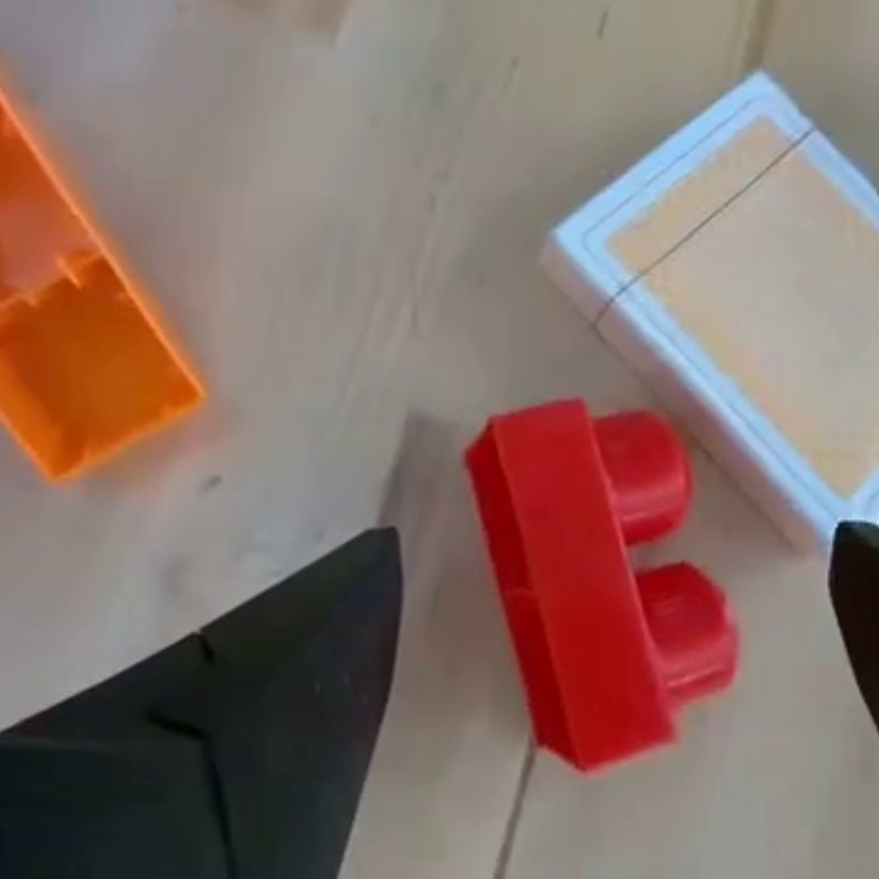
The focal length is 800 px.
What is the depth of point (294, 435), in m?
0.168
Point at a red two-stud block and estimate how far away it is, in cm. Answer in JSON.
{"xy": [621, 633], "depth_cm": 13.9}
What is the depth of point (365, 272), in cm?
17.7
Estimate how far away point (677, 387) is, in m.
0.168
